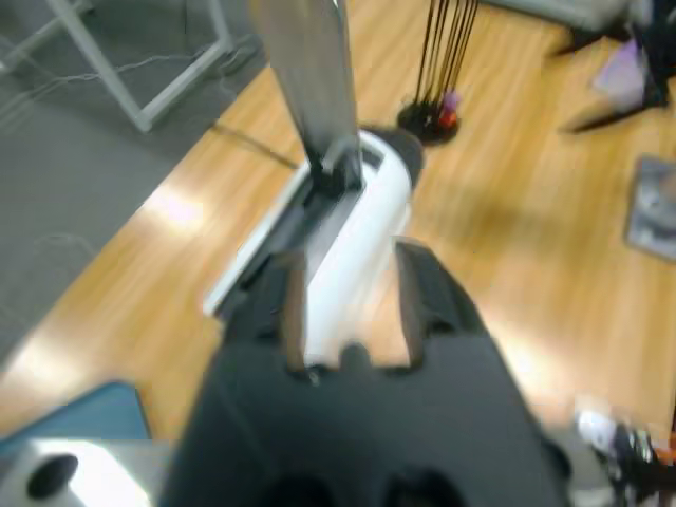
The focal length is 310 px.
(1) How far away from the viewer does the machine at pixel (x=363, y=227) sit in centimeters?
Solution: It's about 23.9 cm away.
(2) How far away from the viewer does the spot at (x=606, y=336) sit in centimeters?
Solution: It's about 40.2 cm away.
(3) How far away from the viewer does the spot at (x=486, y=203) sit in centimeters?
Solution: It's about 49.2 cm away.
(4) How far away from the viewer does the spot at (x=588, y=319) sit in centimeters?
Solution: It's about 41.2 cm away.
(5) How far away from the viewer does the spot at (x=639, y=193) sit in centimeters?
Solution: It's about 46.3 cm away.
